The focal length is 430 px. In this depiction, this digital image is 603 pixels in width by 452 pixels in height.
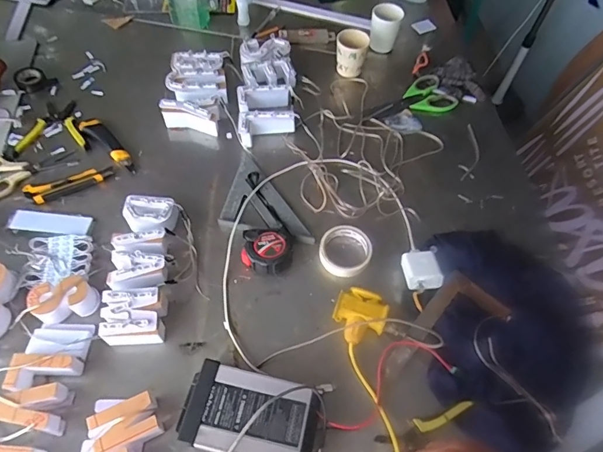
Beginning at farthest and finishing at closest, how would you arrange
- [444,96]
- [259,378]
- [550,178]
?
[550,178] > [444,96] > [259,378]

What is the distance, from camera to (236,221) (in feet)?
2.60

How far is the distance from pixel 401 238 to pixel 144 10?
0.93 metres

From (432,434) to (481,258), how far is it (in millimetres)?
289

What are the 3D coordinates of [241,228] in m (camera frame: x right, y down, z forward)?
(-0.108, 0.004, 0.778)

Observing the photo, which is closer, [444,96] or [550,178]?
[444,96]

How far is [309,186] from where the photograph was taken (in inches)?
33.21

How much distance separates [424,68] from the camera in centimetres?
106.0

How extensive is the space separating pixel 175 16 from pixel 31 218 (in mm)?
650

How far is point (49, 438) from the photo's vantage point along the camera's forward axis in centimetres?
59.9

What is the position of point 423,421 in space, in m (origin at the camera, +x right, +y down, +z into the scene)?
(0.176, 0.282, 0.625)

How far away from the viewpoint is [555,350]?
2.294ft

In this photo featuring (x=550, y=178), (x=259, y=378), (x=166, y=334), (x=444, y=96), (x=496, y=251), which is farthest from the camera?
(x=550, y=178)

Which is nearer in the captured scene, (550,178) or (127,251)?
(127,251)

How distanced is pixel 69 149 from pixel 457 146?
2.646 ft

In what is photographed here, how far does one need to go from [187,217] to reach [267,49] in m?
0.48

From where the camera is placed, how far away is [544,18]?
1.97m

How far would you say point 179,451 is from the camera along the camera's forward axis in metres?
0.60

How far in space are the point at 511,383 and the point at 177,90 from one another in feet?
2.73

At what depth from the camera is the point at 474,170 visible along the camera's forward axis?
89.7cm

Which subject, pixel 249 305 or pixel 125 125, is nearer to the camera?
pixel 249 305

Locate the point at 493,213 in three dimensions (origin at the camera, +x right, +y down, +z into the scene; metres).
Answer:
(0.371, -0.024, 0.839)

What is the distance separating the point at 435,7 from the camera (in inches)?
50.18
